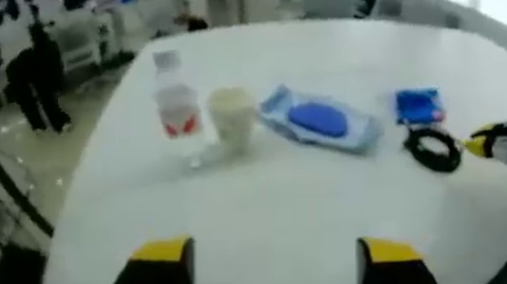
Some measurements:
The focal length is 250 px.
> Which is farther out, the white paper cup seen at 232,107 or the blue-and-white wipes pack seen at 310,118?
the blue-and-white wipes pack
